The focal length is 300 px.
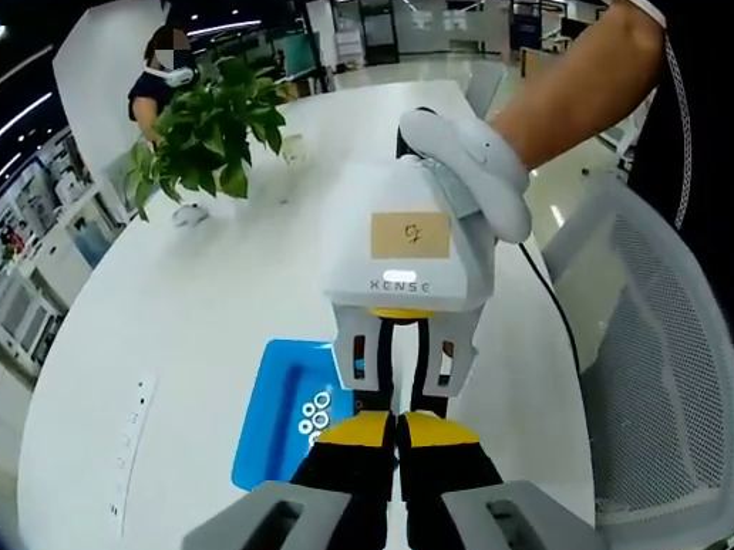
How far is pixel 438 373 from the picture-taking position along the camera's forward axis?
0.16 meters

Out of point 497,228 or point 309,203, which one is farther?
point 309,203

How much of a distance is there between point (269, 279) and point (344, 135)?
0.60m

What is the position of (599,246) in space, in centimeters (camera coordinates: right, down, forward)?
(30.1, -3.8, 30.4)

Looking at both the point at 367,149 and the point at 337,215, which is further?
the point at 367,149

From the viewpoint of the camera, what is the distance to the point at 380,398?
16.7cm

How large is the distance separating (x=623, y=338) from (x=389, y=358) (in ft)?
0.99

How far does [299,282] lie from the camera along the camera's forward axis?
451 millimetres

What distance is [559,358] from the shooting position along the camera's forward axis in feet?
0.93

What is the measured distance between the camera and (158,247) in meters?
0.63

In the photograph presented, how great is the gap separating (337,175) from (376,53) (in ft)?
20.62

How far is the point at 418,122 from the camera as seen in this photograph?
0.10 meters

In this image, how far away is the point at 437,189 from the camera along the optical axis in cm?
9.8

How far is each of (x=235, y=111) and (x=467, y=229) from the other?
21.33 inches

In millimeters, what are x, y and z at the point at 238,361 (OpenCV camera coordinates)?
(-176, 116, 369)

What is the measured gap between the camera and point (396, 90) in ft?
4.10

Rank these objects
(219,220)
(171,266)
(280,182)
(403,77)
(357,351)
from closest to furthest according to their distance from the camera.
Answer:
(357,351), (171,266), (219,220), (280,182), (403,77)

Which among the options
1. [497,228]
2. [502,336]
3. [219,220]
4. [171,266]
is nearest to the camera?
[497,228]

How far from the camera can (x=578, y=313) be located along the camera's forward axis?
0.33 meters

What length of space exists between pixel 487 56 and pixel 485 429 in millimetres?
6725

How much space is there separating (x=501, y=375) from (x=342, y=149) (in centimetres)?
70.3

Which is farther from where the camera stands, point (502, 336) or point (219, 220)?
point (219, 220)

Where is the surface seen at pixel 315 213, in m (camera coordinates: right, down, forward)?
(-0.102, -0.119, 0.572)
